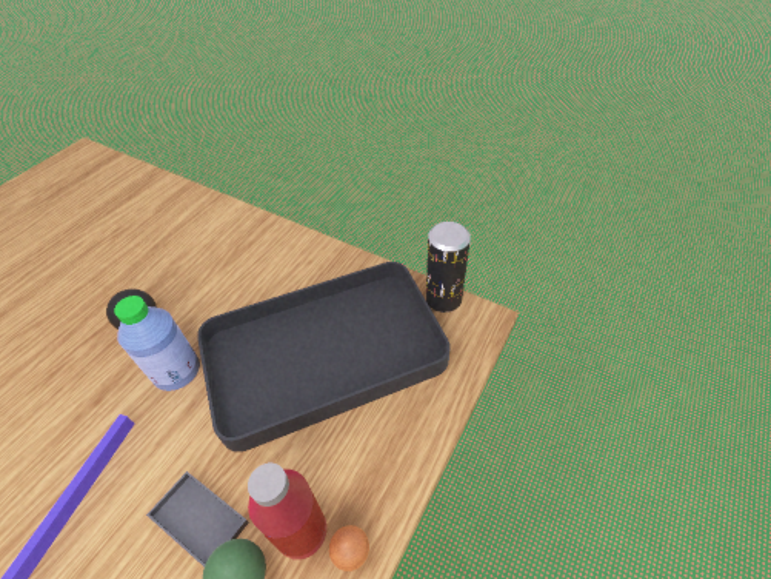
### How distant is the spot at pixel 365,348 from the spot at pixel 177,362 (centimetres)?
around 23.1cm

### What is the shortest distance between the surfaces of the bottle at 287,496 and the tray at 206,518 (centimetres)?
around 3.0cm

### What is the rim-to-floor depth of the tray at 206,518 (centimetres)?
around 0.9cm

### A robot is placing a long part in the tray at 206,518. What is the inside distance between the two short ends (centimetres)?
around 8.7cm

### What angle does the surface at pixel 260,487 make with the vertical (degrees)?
around 90 deg

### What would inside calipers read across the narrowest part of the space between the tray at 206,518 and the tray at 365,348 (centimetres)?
around 4.3cm

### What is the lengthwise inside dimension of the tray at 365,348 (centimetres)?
around 28.9cm

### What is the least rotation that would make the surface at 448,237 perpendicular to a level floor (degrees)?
around 89 deg

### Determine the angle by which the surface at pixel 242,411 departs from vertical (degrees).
around 90 deg

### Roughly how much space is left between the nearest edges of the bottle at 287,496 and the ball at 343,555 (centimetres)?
around 1.1cm

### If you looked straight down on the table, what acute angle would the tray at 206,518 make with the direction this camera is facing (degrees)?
around 53 deg

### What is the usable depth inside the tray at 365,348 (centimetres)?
around 3.0cm

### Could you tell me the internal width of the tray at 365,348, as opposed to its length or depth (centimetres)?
around 17.6cm

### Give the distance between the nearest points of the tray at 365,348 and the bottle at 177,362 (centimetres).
around 1.0cm

